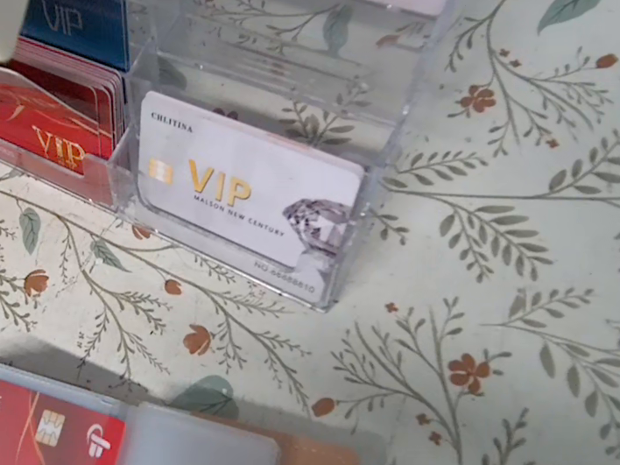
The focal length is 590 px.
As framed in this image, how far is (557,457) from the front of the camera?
0.222m

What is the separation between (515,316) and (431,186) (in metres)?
0.058

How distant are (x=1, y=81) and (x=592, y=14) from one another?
0.840 ft

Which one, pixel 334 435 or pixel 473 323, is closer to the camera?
pixel 334 435

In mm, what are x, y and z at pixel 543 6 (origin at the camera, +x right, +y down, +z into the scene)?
(94, -91, 312)

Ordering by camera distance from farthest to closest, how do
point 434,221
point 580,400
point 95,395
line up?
point 434,221
point 580,400
point 95,395

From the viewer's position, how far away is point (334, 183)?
0.694 ft

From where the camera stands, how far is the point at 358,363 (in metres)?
0.232

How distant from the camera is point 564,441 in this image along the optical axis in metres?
0.225

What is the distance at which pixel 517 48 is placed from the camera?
0.301 m

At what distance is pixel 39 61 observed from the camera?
224mm

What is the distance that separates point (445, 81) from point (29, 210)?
0.634ft

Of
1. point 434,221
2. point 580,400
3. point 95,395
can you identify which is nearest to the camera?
point 95,395

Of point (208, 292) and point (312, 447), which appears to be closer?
point (312, 447)

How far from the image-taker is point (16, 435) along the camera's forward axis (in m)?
0.186

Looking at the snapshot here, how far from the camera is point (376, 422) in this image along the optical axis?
22.3 centimetres

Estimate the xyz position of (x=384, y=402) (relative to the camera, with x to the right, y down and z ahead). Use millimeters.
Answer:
(24, 58, 226)

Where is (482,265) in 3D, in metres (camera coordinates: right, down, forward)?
(0.060, 0.013, 0.253)

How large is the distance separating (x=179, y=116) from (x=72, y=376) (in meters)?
0.106

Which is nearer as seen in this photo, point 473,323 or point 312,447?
point 312,447

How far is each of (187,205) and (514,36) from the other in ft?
0.533

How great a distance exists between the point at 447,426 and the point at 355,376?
1.30 inches

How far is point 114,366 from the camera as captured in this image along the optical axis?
0.224 meters
